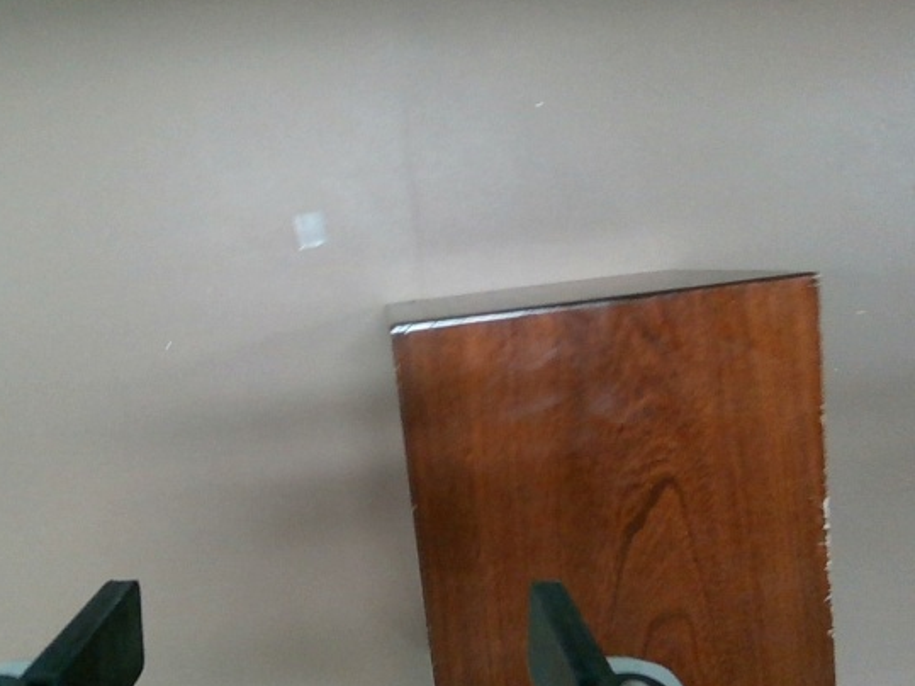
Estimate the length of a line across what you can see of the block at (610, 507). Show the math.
Actual size ≈ 25.2 cm
Opposite edges: (416, 528), (823, 486)
Size in the image = √((823 − 416)² + (528 − 486)²) = 409 px
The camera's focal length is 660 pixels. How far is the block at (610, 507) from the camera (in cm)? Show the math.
Depth = focal length × actual size / size in the image = 660 × 25.2 / 409 = 40.7 cm
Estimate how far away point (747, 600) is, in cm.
40.9
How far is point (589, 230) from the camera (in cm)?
58.8
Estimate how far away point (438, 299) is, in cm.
59.0
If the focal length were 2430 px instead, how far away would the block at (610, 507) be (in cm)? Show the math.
Depth = focal length × actual size / size in the image = 2430 × 25.2 / 409 = 149.7 cm
